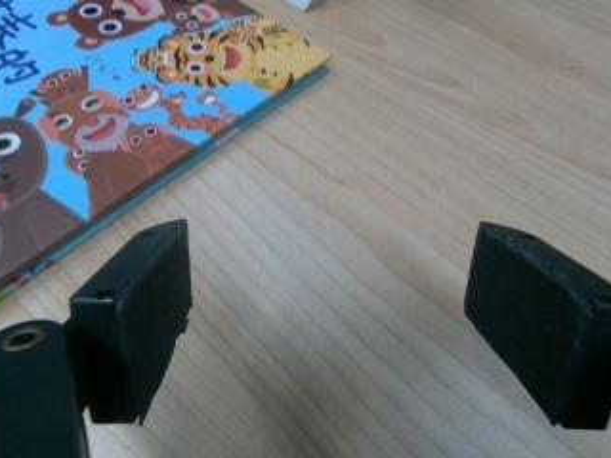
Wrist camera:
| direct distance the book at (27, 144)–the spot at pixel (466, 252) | 17.7 cm |
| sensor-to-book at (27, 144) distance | 15.7 cm |
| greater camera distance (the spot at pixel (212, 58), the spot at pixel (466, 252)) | the spot at pixel (212, 58) |
